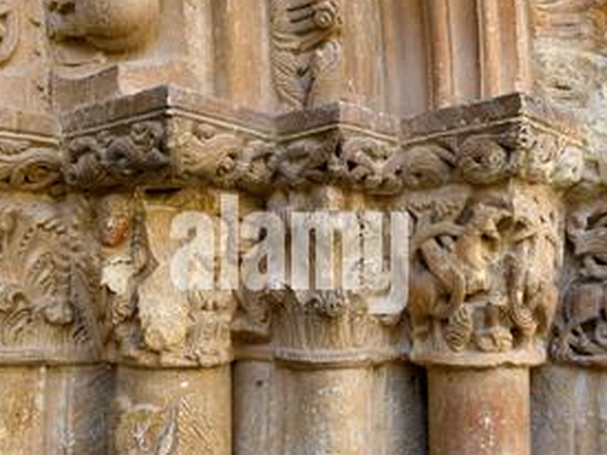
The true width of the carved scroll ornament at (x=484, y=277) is 24cm.
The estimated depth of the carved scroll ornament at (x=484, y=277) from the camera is 157cm.
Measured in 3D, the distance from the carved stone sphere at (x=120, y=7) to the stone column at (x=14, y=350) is 63cm.
